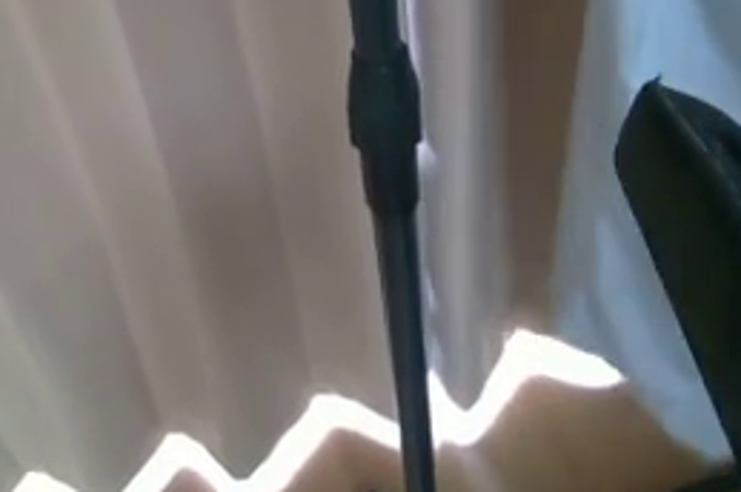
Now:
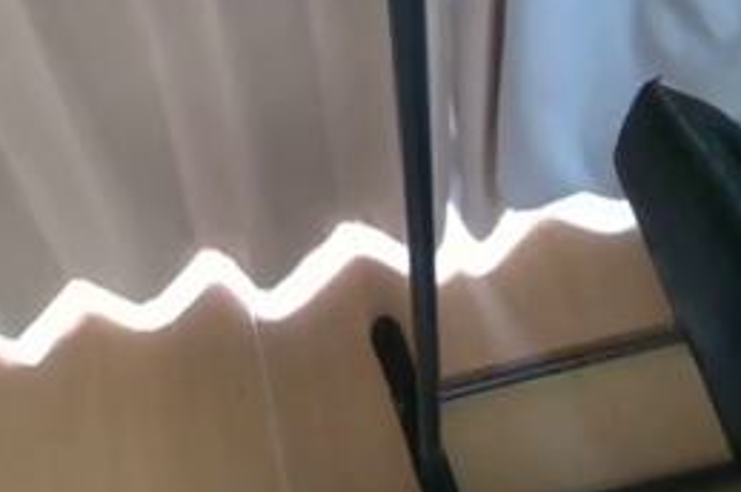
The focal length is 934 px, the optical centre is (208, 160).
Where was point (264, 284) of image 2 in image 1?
[239, 469]
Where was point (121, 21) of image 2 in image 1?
[71, 219]
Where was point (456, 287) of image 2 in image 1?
[444, 458]
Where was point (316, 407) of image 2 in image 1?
out of view
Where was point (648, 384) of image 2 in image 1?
out of view
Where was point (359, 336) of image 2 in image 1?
out of view
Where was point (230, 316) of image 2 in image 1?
out of view
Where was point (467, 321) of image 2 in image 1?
out of view
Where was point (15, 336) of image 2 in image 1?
out of view
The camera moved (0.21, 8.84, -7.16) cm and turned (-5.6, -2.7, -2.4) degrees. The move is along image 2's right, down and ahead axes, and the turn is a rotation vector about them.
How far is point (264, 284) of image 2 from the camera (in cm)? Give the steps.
Same point in image 1: (239, 469)
Lens distortion: small
Without the rotation = (239, 469) rotated by (5.6, 2.7, 2.4) degrees = (271, 373)
Shift in y = 373 - 284 = 89 px
Pixels from centre = 373 - 160 = 213 px
Depth = (focal length * move down - pixels from centre * move ahead) / shift = (934 * 8.84 - 213 * (-7.16)) / 89 = (8256.56 - (-1525.08)) / 89 = 9781.64 / 89 = 109.9 cm
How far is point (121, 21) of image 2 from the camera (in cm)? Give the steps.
Same point in image 1: (71, 219)
Lens distortion: small
Without the rotation = (71, 219) rotated by (5.6, 2.7, 2.4) degrees = (115, 123)
Shift in y = 123 - 21 = 102 px
Pixels from centre = 123 - 160 = -37 px
Depth = (focal length * move down - pixels from centre * move ahead) / shift = (934 * 8.84 - (-37) * (-7.16)) / 102 = (8256.56 - 264.92) / 102 = 7991.64 / 102 = 78.3 cm
